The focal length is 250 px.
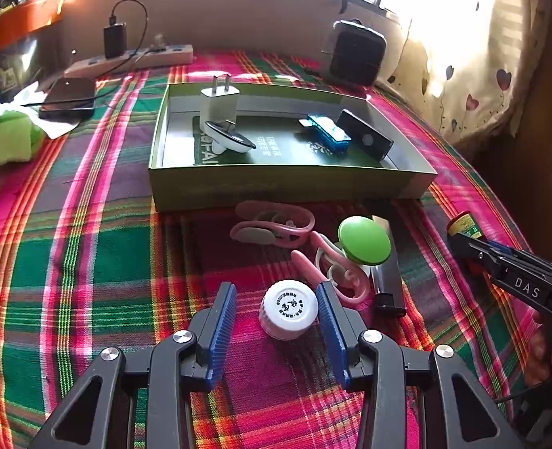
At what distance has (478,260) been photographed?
0.154 meters

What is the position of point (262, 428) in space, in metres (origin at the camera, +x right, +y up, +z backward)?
(-0.006, -0.094, -0.087)

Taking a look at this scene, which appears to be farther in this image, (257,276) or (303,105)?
(303,105)

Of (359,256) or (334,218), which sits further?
(334,218)

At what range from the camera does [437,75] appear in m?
0.472

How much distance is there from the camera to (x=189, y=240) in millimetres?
143

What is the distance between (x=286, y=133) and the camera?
24.0 cm

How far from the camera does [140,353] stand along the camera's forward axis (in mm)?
69

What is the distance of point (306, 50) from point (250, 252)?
0.592 m

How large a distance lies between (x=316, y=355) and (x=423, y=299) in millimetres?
92

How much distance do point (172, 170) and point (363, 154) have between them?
0.652 ft

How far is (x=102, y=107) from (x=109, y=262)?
228 mm

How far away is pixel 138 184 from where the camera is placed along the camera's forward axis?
0.533 ft

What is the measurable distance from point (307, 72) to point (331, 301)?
477 mm

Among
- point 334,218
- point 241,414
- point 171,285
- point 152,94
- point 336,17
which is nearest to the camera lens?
point 241,414

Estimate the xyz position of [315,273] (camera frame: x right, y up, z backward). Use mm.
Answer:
(21, -27, -132)

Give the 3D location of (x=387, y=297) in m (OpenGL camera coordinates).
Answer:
(0.067, -0.043, -0.134)

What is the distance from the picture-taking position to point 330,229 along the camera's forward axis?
17.2 cm

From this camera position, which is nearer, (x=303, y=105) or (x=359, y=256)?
(x=359, y=256)

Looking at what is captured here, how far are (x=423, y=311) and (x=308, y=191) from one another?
119mm

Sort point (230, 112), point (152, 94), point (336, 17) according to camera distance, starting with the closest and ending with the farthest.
1. point (230, 112)
2. point (152, 94)
3. point (336, 17)

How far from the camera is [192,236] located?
0.145m

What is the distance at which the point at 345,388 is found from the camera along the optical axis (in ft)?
0.211
